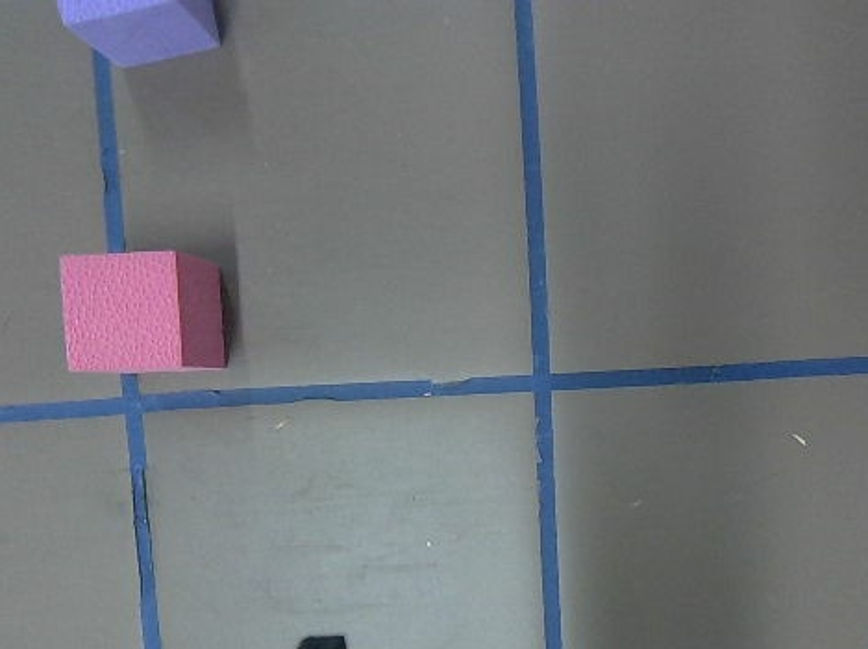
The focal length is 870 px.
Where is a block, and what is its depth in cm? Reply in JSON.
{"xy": [143, 313], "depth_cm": 43.7}
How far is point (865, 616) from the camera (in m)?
0.506
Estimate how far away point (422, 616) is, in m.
0.510
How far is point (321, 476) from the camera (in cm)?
50.3
